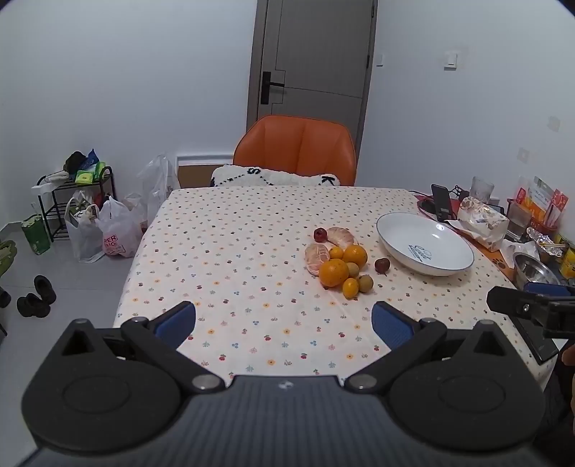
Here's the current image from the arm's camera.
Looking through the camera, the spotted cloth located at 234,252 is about 44 centimetres away.
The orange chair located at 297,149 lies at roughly 103 centimetres from the camera.
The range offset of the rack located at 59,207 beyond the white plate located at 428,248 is 108 centimetres.
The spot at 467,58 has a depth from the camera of 82 centimetres.
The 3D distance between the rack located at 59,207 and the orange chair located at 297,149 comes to 194 centimetres.
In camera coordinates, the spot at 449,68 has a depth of 96 centimetres.
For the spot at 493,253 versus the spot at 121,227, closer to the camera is the spot at 493,253.
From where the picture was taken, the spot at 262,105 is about 167 centimetres away.
